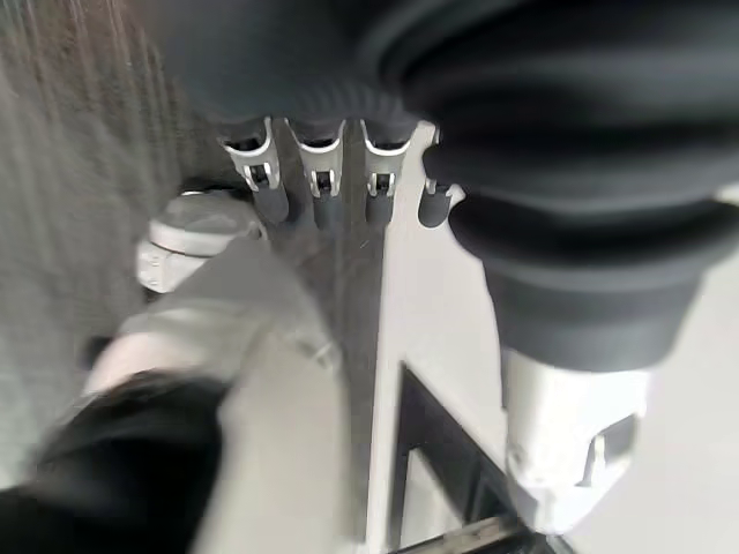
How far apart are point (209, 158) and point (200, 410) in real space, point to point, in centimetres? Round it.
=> 52 centimetres
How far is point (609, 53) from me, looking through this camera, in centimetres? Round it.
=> 4 centimetres
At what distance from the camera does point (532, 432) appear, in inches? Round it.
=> 3 inches
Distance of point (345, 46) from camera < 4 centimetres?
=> No
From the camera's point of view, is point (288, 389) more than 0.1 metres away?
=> Yes
